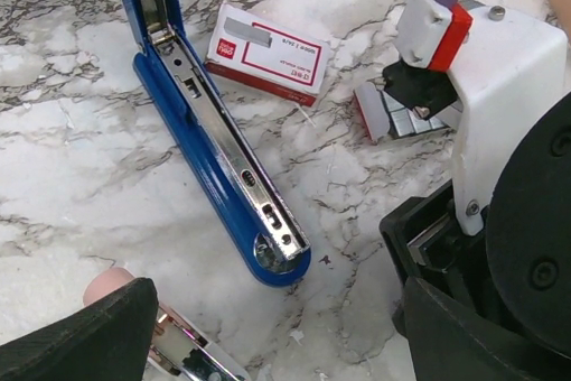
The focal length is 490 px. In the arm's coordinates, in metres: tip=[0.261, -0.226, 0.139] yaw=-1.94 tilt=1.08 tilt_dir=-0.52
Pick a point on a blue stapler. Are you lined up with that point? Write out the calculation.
Blue stapler: pixel (246, 200)
Spot straight below the gripper: (224, 301)
Gap right in the picture: about 0.006 m
Gap up in the picture: about 0.051 m
Picture right, in the arm's axes = (cos(yaw), sin(yaw)) = (cos(-1.94), sin(-1.94)) = (-0.361, -0.933)
Picture up, in the arm's axes = (-sin(yaw), cos(yaw)) = (0.933, -0.361)
Move = gap right * picture right + gap up * picture up = 0.006 * (-0.361, -0.933) + 0.051 * (0.933, -0.361) = (0.045, -0.024) m
Target = tip + move = (0.261, -0.226) + (0.045, -0.024) = (0.306, -0.250) m
Length of the move = sqrt(0.045^2 + (-0.024)^2) = 0.051 m
Lined up (within 0.02 m)? 0.051 >= 0.02, so no
